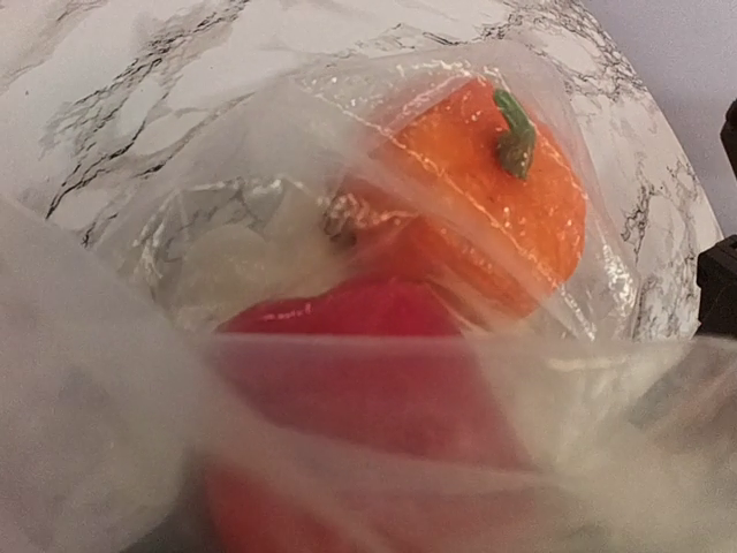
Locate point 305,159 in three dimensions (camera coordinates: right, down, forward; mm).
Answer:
(-23, -41, 122)

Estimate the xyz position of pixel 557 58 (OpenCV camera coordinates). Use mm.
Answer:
(133, -166, 231)

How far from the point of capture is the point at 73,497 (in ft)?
0.251

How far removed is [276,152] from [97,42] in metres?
0.094

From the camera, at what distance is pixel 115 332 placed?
0.305ft

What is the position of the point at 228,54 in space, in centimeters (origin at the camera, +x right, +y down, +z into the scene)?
(-5.8, -9.0, 12.7)

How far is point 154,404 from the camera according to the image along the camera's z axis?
0.093 meters

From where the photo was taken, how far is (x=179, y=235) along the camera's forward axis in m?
0.107

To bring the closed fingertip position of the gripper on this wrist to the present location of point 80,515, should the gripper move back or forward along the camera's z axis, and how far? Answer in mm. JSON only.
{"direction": "back", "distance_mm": 17}

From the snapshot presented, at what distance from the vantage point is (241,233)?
113 millimetres

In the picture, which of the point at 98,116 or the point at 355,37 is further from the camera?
the point at 355,37

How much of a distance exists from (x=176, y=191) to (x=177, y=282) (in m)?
0.030

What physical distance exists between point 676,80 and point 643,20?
0.077 m

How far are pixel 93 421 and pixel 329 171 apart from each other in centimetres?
10.5

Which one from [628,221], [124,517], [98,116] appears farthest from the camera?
[628,221]

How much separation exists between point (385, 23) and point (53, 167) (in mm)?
161

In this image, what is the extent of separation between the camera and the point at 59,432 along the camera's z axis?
0.080 metres

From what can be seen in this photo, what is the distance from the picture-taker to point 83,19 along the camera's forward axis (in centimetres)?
10.4

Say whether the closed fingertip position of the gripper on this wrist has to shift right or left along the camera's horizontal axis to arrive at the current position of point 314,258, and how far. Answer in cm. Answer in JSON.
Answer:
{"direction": "left", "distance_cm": 1.9}

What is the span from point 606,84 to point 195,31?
30.7 centimetres

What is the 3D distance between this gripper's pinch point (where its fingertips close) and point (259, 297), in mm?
63

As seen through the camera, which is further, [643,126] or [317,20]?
[643,126]

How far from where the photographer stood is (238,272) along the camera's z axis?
110 mm

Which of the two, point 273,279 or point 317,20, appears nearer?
point 273,279

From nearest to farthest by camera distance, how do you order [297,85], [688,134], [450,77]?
[297,85], [450,77], [688,134]

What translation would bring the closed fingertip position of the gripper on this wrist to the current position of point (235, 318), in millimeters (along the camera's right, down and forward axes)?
(-40, -44, 11)

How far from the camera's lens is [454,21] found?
189 millimetres
